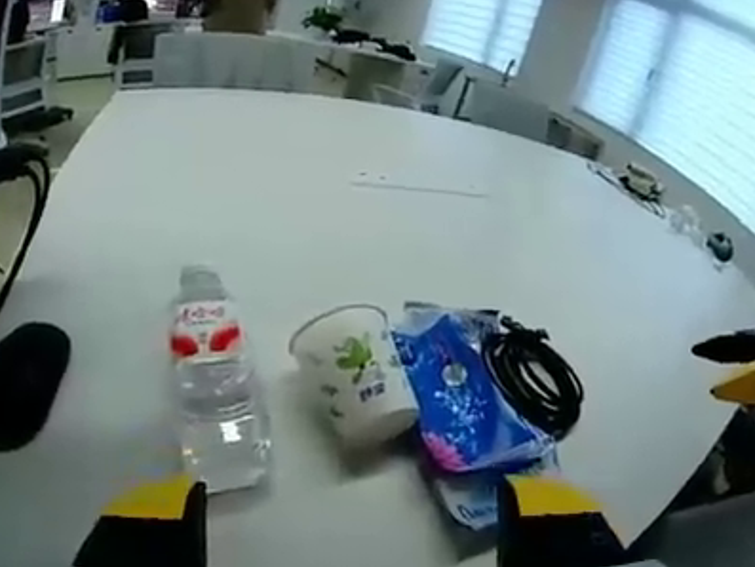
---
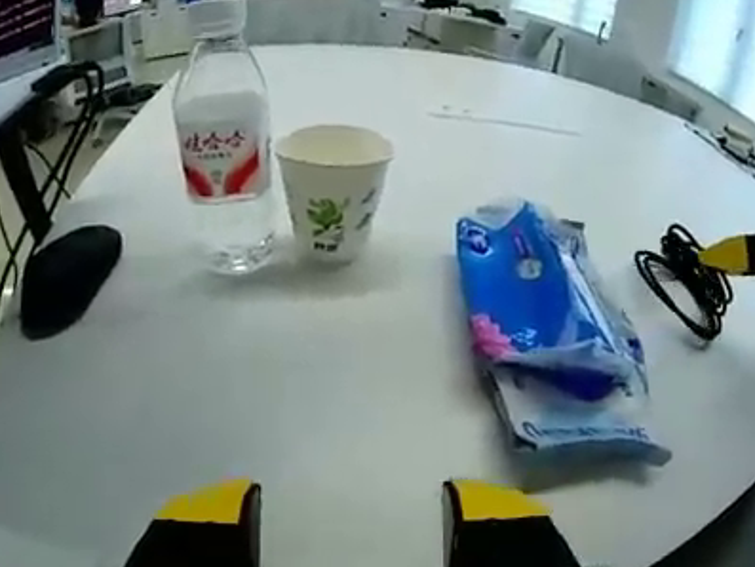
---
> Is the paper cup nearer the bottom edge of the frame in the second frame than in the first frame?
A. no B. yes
A.
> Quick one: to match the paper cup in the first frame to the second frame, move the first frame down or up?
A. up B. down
A.
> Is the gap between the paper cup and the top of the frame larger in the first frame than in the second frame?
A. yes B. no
A.
